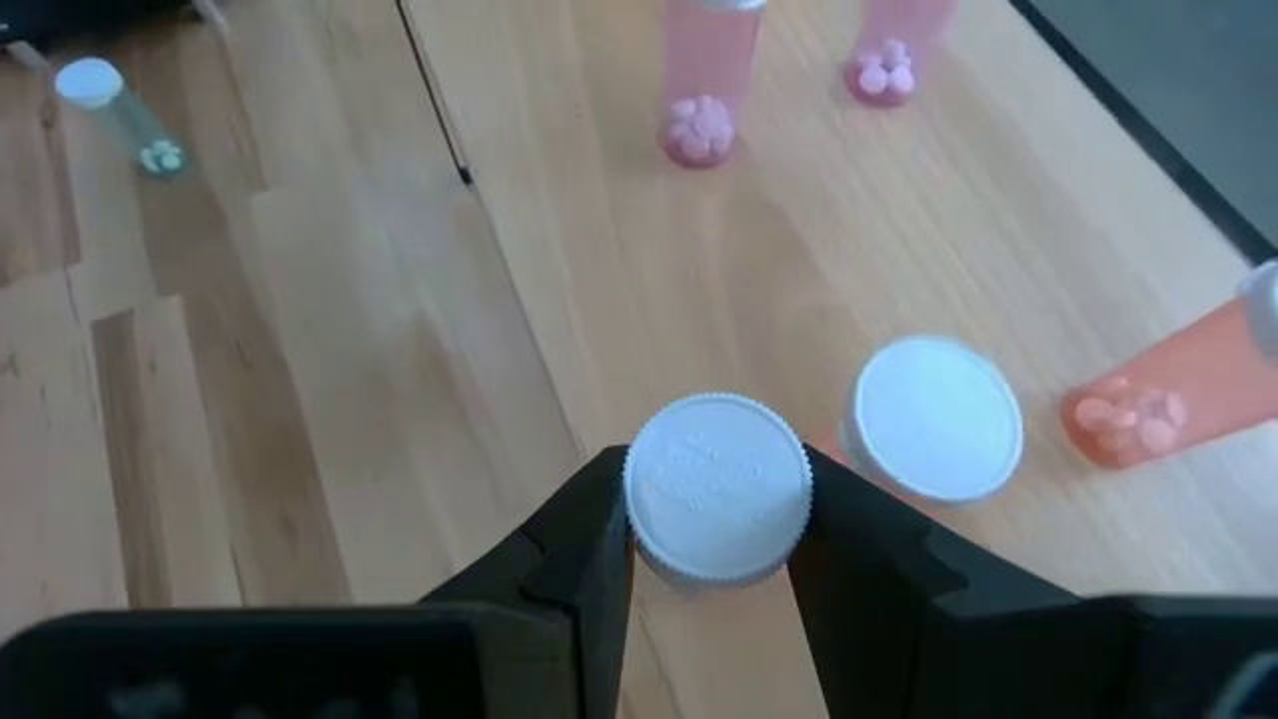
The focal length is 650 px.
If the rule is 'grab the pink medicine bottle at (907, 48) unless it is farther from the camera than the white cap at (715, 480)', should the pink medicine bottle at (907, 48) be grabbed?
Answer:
no
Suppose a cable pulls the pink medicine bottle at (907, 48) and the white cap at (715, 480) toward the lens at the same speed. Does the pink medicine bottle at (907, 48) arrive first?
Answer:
no
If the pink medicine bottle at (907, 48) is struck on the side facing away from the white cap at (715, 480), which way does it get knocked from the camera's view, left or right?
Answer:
left
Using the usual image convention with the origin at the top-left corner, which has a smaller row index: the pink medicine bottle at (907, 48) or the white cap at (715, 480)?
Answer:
the pink medicine bottle
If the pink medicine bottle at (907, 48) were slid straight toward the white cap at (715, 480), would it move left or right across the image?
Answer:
left
